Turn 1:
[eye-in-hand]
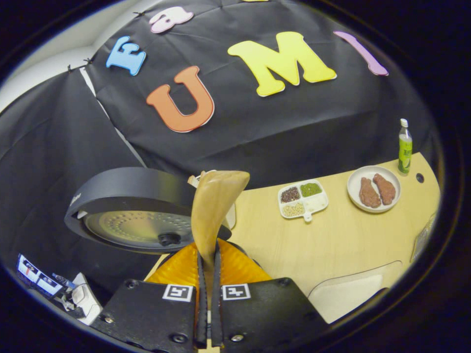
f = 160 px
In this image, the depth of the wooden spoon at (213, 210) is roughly 10 cm.
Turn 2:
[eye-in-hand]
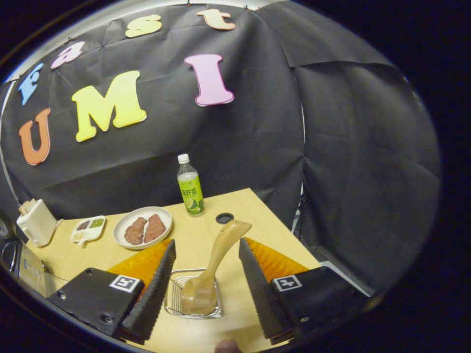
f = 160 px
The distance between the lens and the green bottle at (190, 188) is 43 cm.
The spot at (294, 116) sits 72 cm from the camera.
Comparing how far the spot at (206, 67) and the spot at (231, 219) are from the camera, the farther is the spot at (206, 67).
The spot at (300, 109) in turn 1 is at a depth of 52 cm.
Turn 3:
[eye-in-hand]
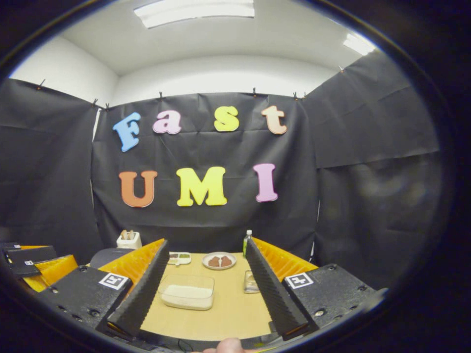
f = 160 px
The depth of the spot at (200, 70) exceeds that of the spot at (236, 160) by 20 cm.
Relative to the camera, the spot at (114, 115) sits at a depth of 101 cm.
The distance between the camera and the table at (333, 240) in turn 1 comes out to 32 cm.
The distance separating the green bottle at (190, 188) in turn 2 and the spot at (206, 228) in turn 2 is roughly 13 cm.
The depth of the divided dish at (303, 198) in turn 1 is 49 cm.
